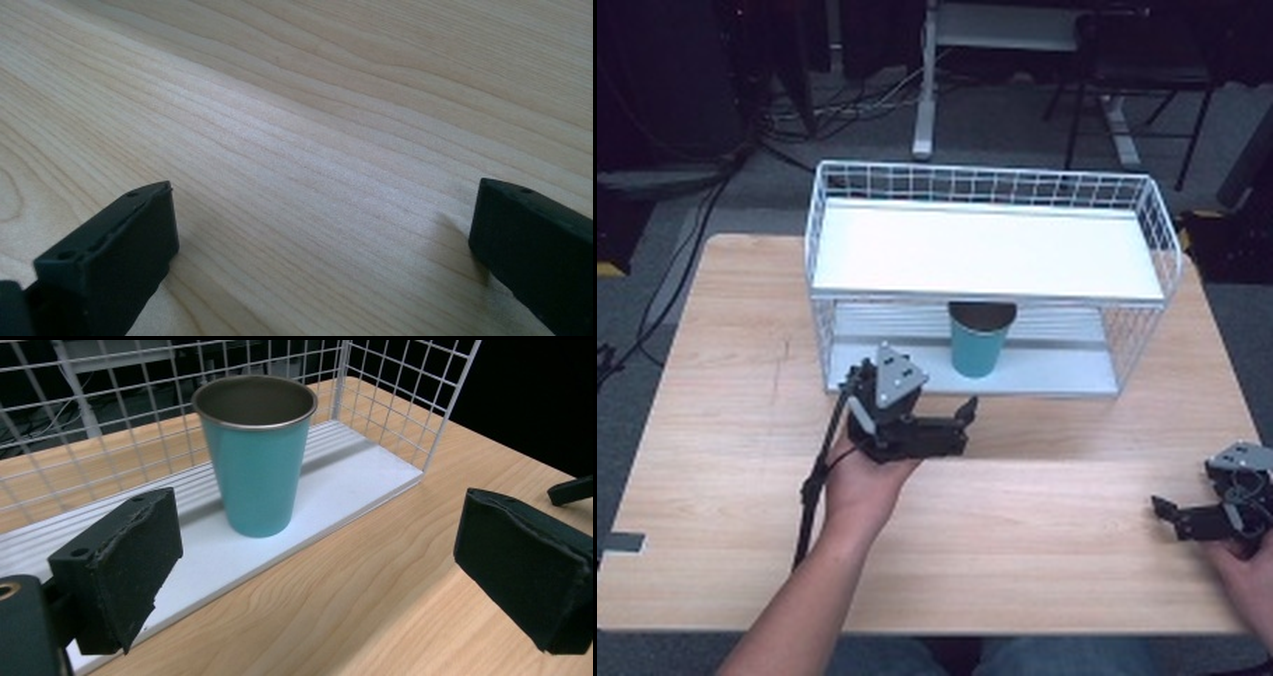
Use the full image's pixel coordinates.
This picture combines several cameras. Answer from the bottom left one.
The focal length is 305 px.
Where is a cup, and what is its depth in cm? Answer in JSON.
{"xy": [255, 456], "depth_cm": 20.1}
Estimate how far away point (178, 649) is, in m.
0.207
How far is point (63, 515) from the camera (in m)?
0.281
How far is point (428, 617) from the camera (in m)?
0.235
